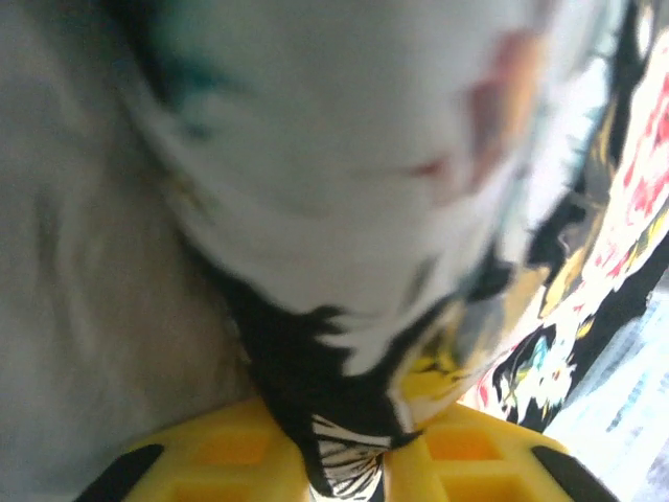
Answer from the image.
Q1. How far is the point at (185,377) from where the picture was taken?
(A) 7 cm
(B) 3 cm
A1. (A)

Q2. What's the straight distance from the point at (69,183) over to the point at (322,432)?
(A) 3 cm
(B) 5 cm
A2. (B)

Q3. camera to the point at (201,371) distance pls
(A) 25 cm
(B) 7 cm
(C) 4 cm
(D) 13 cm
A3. (B)

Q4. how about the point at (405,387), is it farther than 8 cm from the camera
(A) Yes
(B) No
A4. (B)

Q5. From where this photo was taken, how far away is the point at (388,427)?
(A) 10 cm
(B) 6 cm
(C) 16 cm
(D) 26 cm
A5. (B)

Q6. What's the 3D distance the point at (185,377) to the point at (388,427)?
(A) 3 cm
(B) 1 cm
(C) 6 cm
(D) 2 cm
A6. (A)

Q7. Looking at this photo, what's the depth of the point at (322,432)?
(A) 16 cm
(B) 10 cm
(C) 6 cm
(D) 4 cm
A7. (C)

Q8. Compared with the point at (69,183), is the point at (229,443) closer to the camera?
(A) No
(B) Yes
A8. (A)

